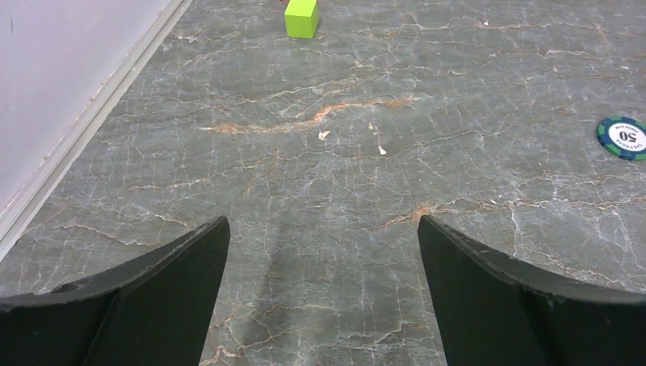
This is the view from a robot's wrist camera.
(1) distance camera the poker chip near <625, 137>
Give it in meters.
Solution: 0.246 m
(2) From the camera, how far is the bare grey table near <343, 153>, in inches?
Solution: 9.9 in
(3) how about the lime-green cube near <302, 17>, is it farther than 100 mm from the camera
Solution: yep
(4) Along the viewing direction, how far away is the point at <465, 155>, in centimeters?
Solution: 24.6 cm
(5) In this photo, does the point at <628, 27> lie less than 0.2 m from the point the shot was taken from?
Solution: nope
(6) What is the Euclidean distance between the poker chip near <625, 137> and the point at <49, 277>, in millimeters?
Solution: 416 mm
